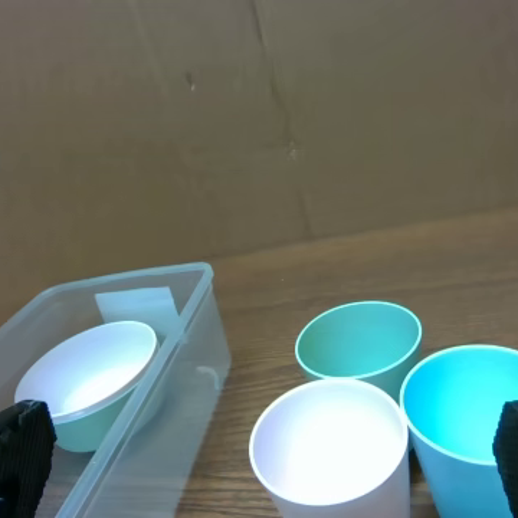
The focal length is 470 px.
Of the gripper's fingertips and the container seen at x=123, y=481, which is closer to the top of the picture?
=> The gripper's fingertips are nearer the top of the picture than the container seen at x=123, y=481.
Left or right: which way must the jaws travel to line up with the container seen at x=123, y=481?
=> Left, no doubt.
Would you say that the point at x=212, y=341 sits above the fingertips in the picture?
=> Yes.
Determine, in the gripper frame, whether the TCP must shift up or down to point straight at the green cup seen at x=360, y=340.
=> It's down.
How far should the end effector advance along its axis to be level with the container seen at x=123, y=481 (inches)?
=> The container seen at x=123, y=481 is 4.1 inches ahead.
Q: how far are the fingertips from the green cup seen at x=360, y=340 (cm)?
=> The gap is 24.1 centimetres.
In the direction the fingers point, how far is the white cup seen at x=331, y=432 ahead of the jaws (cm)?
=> 10.7 centimetres ahead.
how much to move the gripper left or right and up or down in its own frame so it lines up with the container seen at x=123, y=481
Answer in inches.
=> You'd move 3.1 inches left and 5.6 inches down.
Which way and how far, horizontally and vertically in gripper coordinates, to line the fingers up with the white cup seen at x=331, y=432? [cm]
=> Move 3.2 centimetres right and 10.9 centimetres down.
